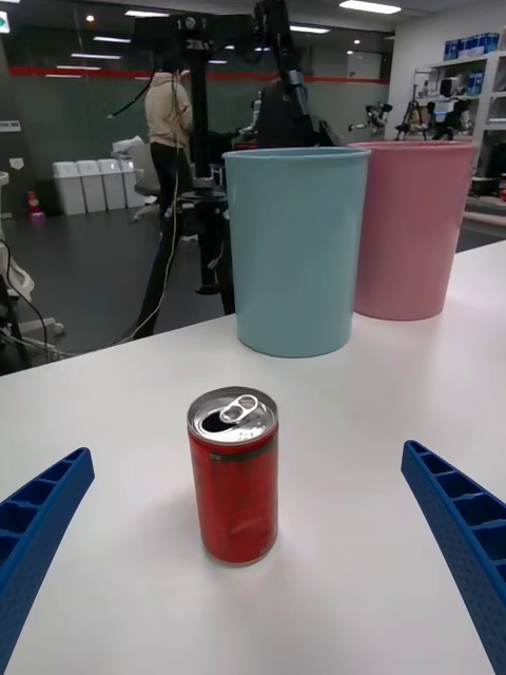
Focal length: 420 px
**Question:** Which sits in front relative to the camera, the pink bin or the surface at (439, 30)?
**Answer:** The pink bin.

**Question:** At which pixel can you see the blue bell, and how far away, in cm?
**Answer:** No blue bell in view.

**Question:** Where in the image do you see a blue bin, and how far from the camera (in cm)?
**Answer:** (295, 253), 43.4 cm

